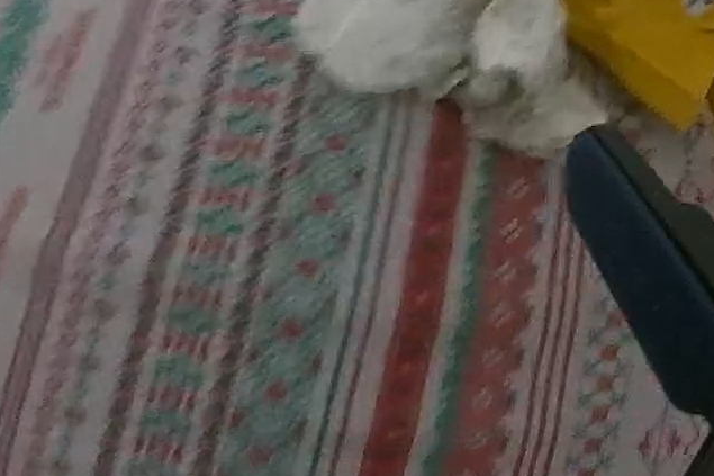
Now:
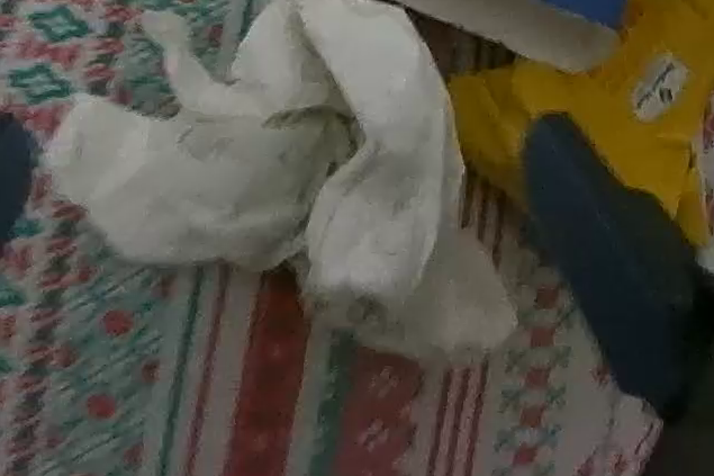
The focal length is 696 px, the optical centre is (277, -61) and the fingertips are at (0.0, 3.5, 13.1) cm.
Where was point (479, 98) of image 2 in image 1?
out of view
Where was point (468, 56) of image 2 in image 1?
out of view
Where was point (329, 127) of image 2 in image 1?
out of view
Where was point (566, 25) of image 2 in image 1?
out of view
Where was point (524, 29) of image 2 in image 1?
out of view
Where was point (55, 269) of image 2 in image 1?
[294, 105]
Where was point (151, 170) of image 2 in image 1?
[368, 20]
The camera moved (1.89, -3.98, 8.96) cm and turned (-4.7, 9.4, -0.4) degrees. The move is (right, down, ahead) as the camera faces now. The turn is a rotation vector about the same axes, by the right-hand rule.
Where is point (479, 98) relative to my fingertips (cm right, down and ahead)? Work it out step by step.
Same point in image 1: out of view, so can't triangulate
Depth ≈ 16.5 cm
Right of the camera ≈ 5.0 cm
Down from the camera ≈ 4.0 cm
From the fingertips = (right, down, depth) − fingertips = (5.0, 4.0, 16.5) − (0.0, 3.5, 13.1) = (5.0, 0.5, 3.4) cm
If I closed now, would that point be between the fingertips? no
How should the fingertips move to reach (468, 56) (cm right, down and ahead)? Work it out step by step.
Same point in image 1: out of view, so can't triangulate
Depth ≈ 18.0 cm
Right of the camera ≈ 5.1 cm
Down from the camera ≈ 3.1 cm
From the fingertips = (right, down, depth) − fingertips = (5.1, 3.1, 18.0) − (0.0, 3.5, 13.1) = (5.1, -0.4, 4.9) cm
If I closed now, would that point be between the fingertips? no
